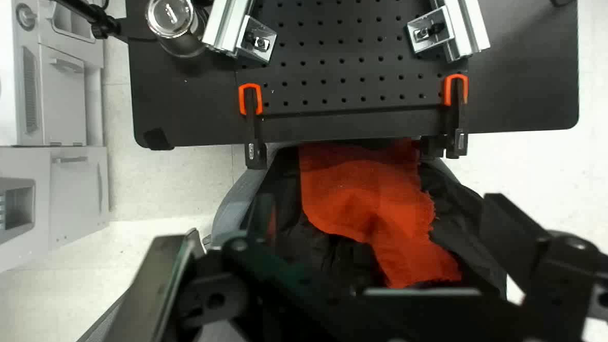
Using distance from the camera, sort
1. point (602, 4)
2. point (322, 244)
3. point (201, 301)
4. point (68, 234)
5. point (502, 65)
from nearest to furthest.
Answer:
1. point (201, 301)
2. point (502, 65)
3. point (322, 244)
4. point (68, 234)
5. point (602, 4)

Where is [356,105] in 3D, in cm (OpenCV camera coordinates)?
(7.1, -8.8, 50.5)

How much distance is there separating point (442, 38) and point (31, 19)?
3.083ft

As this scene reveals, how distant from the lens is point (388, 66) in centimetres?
50.1

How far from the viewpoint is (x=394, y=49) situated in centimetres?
50.0

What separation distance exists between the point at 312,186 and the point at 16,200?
687 millimetres

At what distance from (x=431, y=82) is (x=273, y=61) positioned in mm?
212

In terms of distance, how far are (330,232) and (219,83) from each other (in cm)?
26.8

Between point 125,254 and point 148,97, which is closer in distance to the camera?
point 148,97

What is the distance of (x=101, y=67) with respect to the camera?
123.0 centimetres

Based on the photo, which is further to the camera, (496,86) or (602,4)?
(602,4)

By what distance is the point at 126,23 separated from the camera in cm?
51.1

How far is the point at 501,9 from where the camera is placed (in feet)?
1.663

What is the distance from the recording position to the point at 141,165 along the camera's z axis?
50.84 inches

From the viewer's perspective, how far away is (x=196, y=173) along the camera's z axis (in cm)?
129.6

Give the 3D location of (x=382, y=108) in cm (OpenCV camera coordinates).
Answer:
(10.6, -8.4, 50.8)

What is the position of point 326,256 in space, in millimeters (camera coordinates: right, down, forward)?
(38, 141, 624)

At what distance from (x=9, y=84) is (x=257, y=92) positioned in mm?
688

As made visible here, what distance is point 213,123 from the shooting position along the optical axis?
0.521 metres

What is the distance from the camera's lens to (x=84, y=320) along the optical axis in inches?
51.89

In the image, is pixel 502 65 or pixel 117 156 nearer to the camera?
pixel 502 65

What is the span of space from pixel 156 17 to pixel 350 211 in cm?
36.1

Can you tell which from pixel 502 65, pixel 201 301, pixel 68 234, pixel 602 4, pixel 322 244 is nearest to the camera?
pixel 201 301
